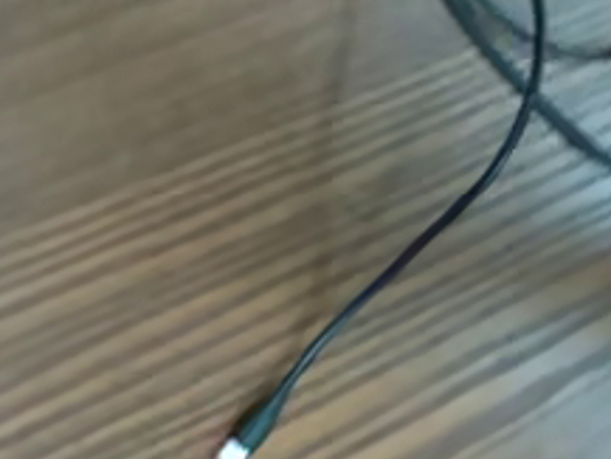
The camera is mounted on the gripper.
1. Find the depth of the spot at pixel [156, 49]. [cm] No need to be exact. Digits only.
26
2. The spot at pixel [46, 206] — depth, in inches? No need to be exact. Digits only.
10
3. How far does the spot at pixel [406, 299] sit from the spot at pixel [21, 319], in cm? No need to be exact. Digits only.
13
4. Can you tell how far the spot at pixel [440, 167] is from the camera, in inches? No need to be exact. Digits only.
12
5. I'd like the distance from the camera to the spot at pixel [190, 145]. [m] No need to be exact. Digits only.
0.27
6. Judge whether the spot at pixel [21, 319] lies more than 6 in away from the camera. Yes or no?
yes
